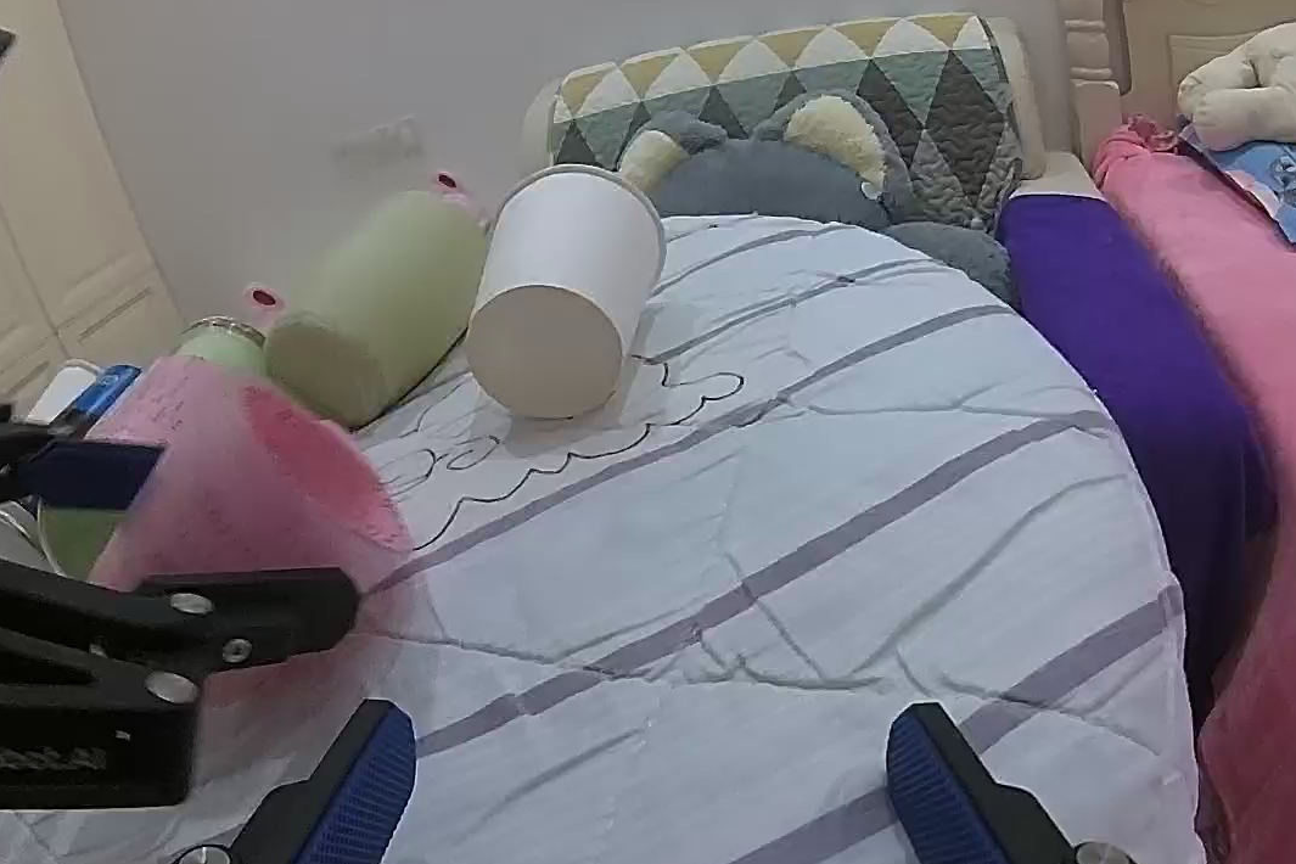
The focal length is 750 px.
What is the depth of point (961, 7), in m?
0.830
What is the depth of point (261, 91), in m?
1.297
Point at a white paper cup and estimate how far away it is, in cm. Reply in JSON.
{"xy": [576, 253], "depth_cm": 23.3}
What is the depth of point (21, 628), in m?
0.086
